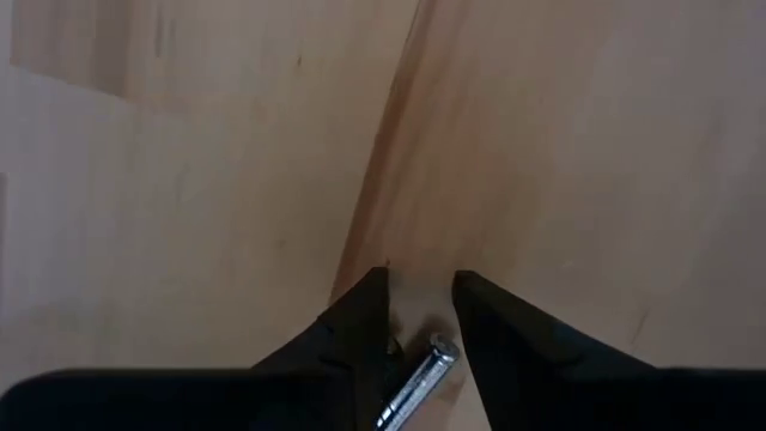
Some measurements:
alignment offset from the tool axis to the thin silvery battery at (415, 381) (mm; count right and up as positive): (-1, -26)
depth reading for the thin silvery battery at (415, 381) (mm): 110
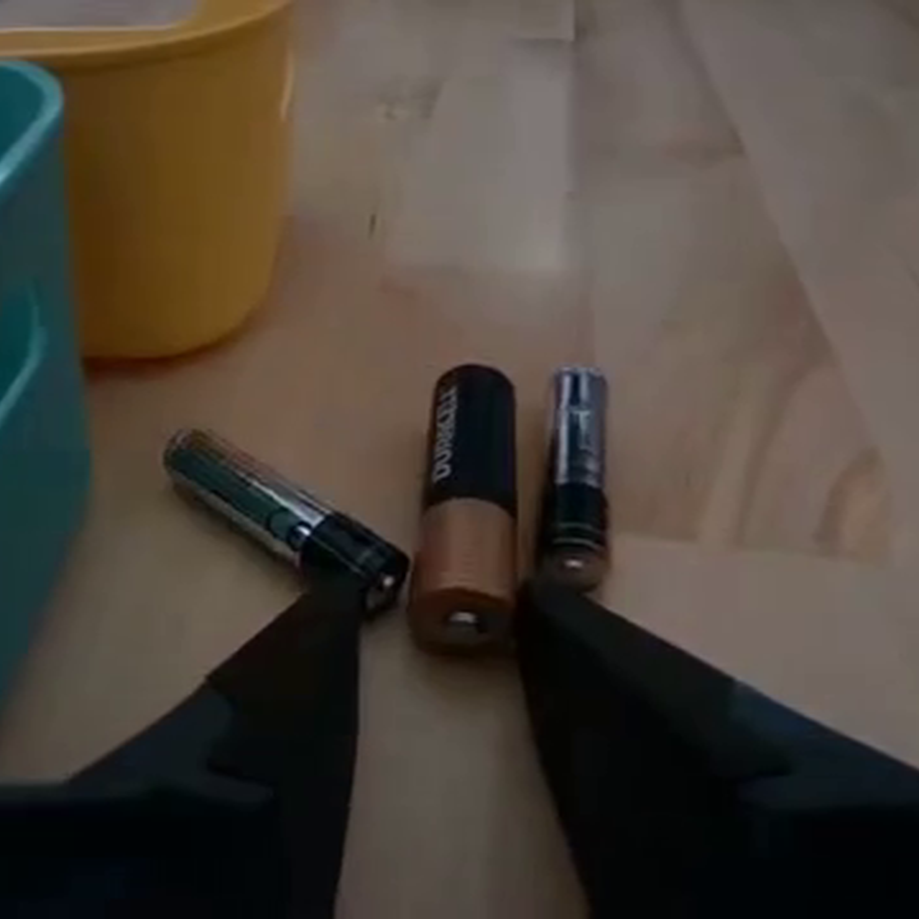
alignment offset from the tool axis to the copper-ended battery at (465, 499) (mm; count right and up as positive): (+4, +12)
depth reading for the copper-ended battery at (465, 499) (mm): 115
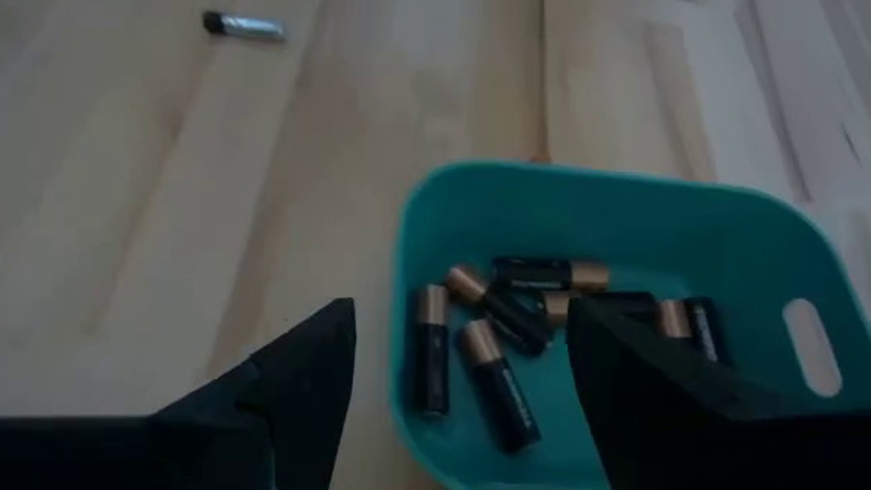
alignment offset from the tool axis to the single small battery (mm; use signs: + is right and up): (-101, +72)
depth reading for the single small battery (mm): 259
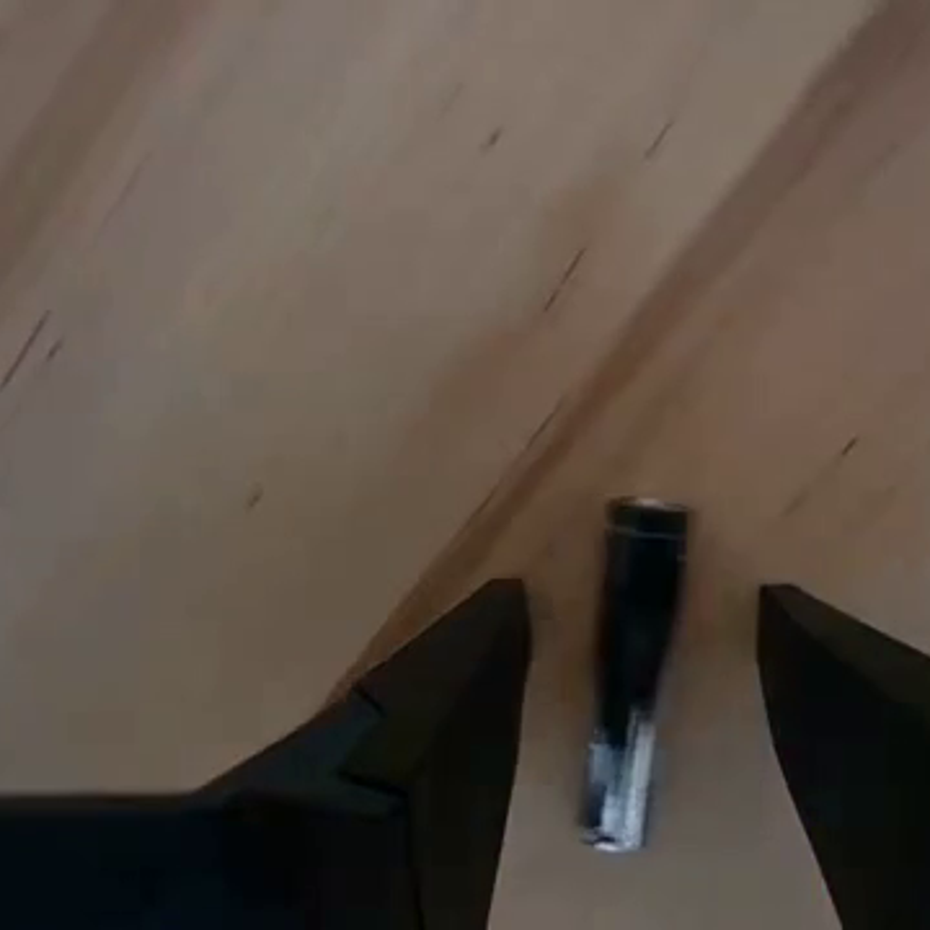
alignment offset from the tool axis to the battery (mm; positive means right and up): (+0, -4)
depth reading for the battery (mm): 106
